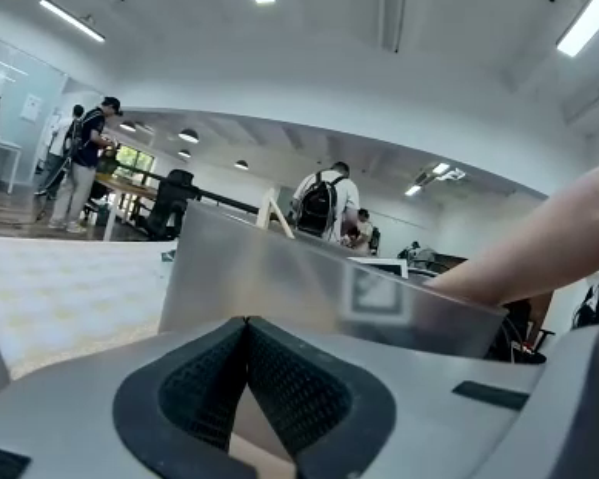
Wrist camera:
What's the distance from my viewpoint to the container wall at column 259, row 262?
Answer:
21 centimeters
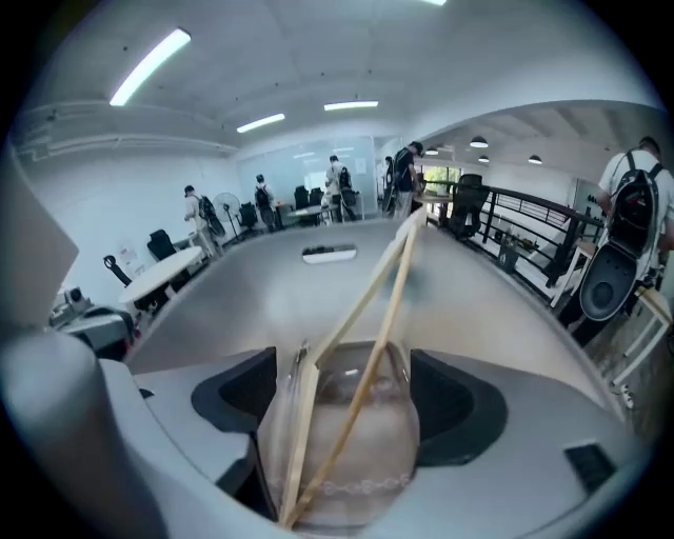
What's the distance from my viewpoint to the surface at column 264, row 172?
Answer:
500 centimeters
